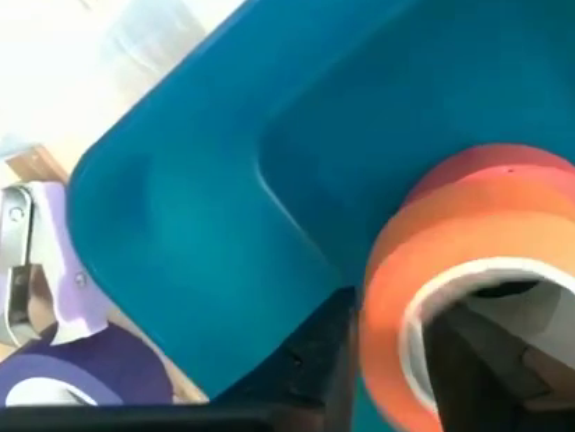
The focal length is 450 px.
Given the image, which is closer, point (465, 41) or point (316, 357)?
point (316, 357)

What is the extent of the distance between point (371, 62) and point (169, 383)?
5.79 inches

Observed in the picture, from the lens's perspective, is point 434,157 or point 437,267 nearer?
point 437,267

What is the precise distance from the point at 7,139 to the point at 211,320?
11.4cm

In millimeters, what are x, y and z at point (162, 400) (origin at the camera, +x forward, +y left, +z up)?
(185, 49, -73)

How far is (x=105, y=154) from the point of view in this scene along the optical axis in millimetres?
82

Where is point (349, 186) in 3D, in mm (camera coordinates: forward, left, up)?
(139, -20, 9)

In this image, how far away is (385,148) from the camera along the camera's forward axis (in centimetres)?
13.2

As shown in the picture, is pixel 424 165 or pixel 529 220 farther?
pixel 424 165

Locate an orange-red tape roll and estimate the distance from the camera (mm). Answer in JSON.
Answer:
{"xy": [510, 277], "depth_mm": 80}

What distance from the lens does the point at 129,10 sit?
0.141 meters

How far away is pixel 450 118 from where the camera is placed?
0.407 feet

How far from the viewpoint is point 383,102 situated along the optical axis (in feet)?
0.419

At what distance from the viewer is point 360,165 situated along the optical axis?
13.6 centimetres

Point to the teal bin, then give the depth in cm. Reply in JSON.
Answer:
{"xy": [218, 157], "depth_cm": 12.9}

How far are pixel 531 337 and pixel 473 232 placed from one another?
0.039 m

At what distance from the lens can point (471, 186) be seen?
8.8cm

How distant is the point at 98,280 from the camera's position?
0.088m

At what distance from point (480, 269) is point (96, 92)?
13.0 centimetres
